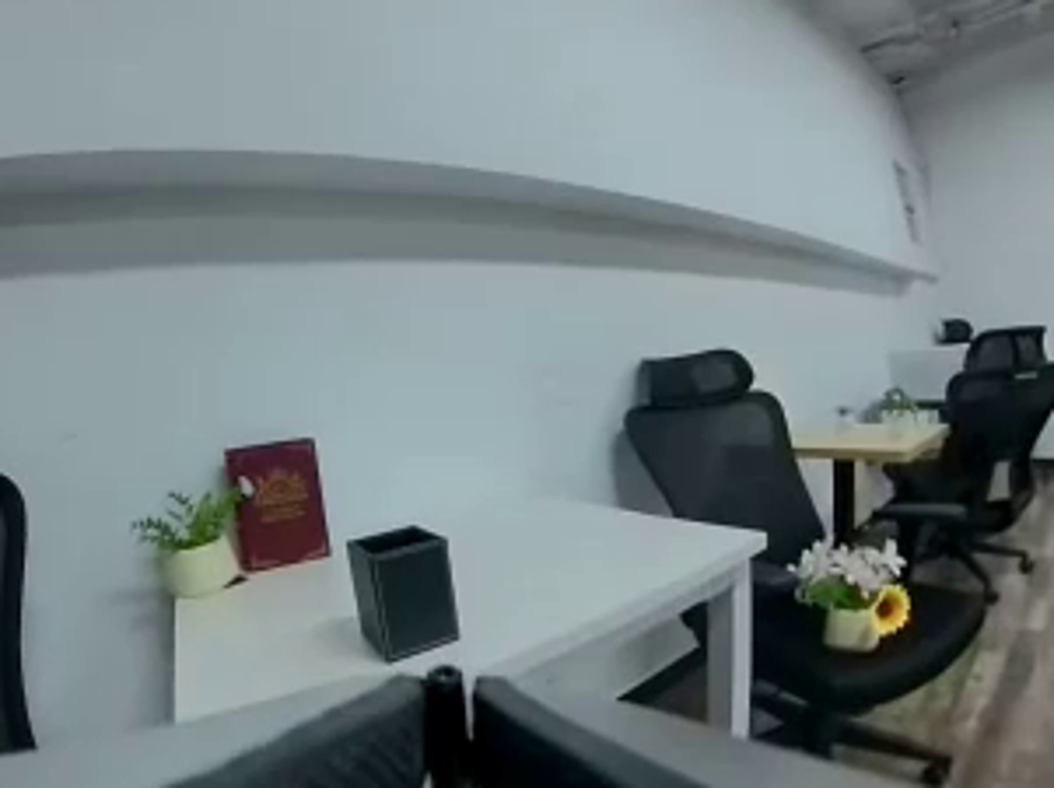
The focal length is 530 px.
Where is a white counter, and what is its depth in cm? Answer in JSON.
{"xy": [572, 551], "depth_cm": 80.8}
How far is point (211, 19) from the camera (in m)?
0.770
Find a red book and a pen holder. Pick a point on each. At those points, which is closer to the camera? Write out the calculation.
Red book: at (278, 502), depth ≈ 91.2 cm
Pen holder: at (404, 593), depth ≈ 52.4 cm
Depths: 52.4 < 91.2
Closer to the camera: pen holder
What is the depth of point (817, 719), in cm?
98.8
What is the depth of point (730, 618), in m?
0.743
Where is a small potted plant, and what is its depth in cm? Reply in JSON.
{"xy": [194, 544], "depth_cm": 81.2}
